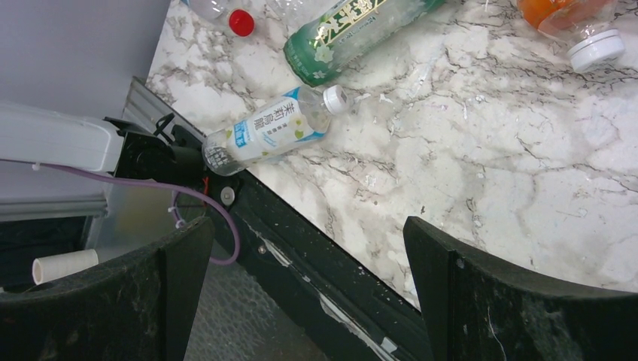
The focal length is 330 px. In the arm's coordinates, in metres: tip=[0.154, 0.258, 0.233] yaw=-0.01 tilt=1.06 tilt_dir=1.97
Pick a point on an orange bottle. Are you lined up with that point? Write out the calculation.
Orange bottle: at (572, 22)
Going straight down, the gripper lands at: (438, 209)
Gap right in the image ~ 0.113 m
Gap up in the image ~ 0.139 m
Image right, in the arm's axes = (cos(yaw), sin(yaw)) = (cos(-0.01), sin(-0.01)) = (1.000, -0.010)
Image up, in the arm's axes = (-sin(yaw), cos(yaw)) = (0.010, 1.000)
Move = gap right * image right + gap up * image up = 0.113 * (1.000, -0.010) + 0.139 * (0.010, 1.000) = (0.114, 0.138) m
New position = tip + move = (0.154, 0.258) + (0.114, 0.138) = (0.268, 0.396) m
Distance to move = sqrt(0.114**2 + 0.138**2) = 0.179 m
Lined up (within 0.02 m)? 0.179 >= 0.02, so no
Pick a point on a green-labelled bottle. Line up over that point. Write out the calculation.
Green-labelled bottle: at (355, 25)
Going straight down, the gripper lands at: (438, 209)
Gap right in the image ~ -0.058 m
Gap up in the image ~ 0.181 m
Image right, in the arm's axes = (cos(yaw), sin(yaw)) = (cos(-0.01), sin(-0.01)) = (1.000, -0.010)
Image up, in the arm's axes = (-sin(yaw), cos(yaw)) = (0.010, 1.000)
Move = gap right * image right + gap up * image up = -0.058 * (1.000, -0.010) + 0.181 * (0.010, 1.000) = (-0.056, 0.182) m
New position = tip + move = (0.154, 0.258) + (-0.056, 0.182) = (0.098, 0.440) m
Distance to move = sqrt((-0.056)**2 + 0.182**2) = 0.190 m
Already lined up (within 0.02 m)? 0.190 >= 0.02, so no
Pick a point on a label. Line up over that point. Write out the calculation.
Label: at (275, 129)
Going straight down, the gripper lands at: (438, 209)
Gap right in the image ~ -0.162 m
Gap up in the image ~ 0.091 m
Image right, in the arm's axes = (cos(yaw), sin(yaw)) = (cos(-0.01), sin(-0.01)) = (1.000, -0.010)
Image up, in the arm's axes = (-sin(yaw), cos(yaw)) = (0.010, 1.000)
Move = gap right * image right + gap up * image up = -0.162 * (1.000, -0.010) + 0.091 * (0.010, 1.000) = (-0.161, 0.093) m
New position = tip + move = (0.154, 0.258) + (-0.161, 0.093) = (-0.007, 0.351) m
Distance to move = sqrt((-0.161)**2 + 0.093**2) = 0.186 m
Already lined up (within 0.02 m)? 0.186 >= 0.02, so no
